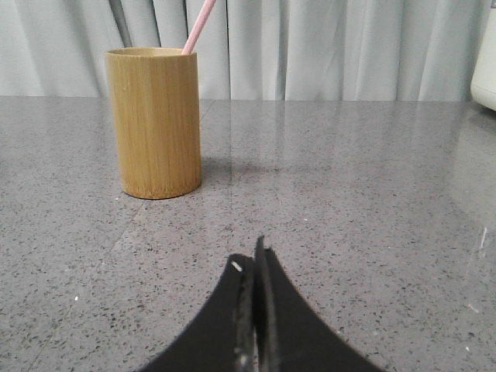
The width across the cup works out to 8 cm.
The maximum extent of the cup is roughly 15 cm.
